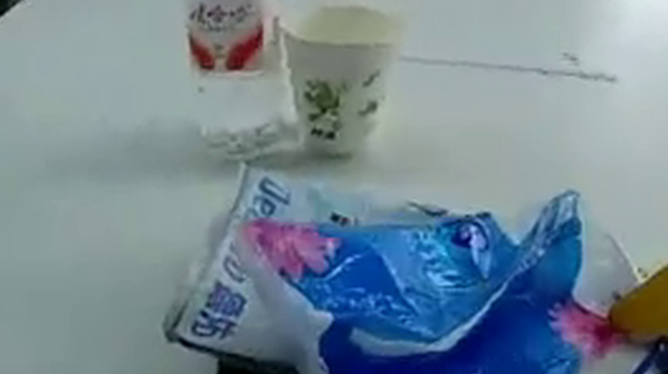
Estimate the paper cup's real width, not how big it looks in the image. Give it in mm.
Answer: 60 mm
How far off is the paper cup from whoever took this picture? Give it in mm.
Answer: 281 mm
